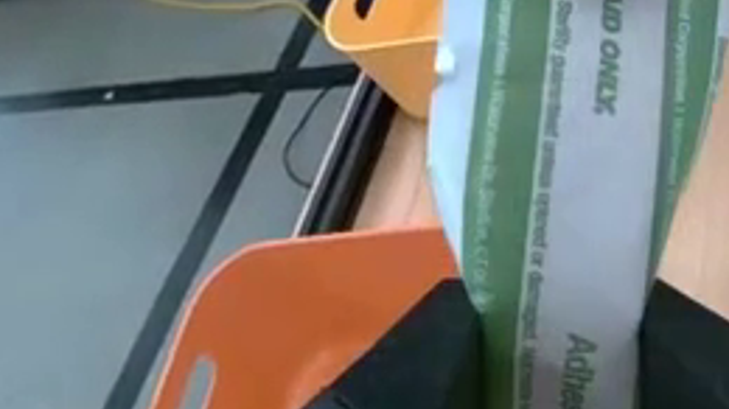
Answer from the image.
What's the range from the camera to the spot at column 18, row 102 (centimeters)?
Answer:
Its depth is about 262.5 centimeters.
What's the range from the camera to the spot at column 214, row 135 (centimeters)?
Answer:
Roughly 211.5 centimeters.
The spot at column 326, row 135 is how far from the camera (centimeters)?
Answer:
Around 192.7 centimeters.
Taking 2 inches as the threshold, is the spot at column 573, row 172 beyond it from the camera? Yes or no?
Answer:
Yes
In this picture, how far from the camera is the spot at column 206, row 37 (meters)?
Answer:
Maybe 2.383 meters.
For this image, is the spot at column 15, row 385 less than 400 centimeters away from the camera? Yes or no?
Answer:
Yes
